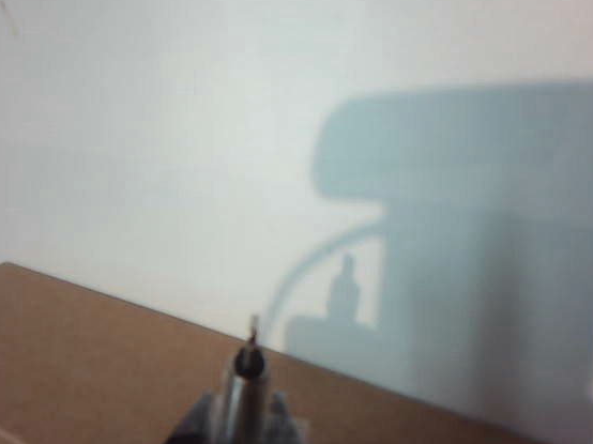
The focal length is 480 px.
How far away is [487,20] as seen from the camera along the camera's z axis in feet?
0.348

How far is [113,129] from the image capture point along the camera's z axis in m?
0.172

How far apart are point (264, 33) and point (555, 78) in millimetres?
73

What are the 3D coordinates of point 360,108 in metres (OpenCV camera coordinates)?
(0.016, -0.029, 0.126)

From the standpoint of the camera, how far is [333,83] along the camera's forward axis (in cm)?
12.7

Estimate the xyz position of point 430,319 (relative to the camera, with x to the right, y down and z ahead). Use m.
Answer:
(0.037, 0.027, 0.133)

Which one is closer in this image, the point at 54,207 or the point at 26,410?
the point at 26,410

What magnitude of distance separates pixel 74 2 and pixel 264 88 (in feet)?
0.262

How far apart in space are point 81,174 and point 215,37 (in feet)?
0.276

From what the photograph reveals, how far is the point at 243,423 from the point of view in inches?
3.38

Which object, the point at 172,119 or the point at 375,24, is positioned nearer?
the point at 375,24

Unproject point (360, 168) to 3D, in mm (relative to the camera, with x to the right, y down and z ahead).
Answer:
(17, -14, 131)

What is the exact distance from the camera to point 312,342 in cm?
15.6

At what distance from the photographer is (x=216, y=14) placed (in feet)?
0.453

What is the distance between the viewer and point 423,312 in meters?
0.134

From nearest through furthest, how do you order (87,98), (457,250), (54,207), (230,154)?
(457,250)
(230,154)
(87,98)
(54,207)

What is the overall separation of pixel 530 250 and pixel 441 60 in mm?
49

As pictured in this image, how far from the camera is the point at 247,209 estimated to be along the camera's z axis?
15.3 cm

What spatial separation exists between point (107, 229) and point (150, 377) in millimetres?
68

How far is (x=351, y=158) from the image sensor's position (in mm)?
131

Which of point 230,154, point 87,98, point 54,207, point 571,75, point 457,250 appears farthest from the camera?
point 54,207

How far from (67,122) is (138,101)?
0.040 meters

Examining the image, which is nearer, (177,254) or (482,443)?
(482,443)
